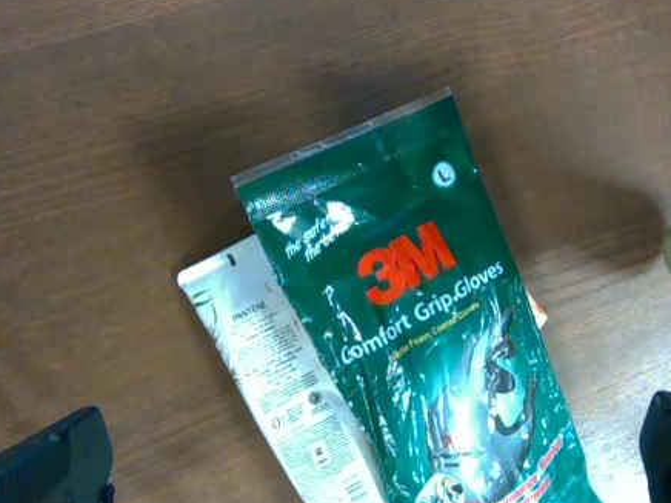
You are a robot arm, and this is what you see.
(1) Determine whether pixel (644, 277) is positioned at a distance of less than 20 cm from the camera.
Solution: No
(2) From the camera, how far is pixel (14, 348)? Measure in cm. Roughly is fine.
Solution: 31 cm
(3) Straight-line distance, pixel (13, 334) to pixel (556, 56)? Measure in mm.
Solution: 405 mm
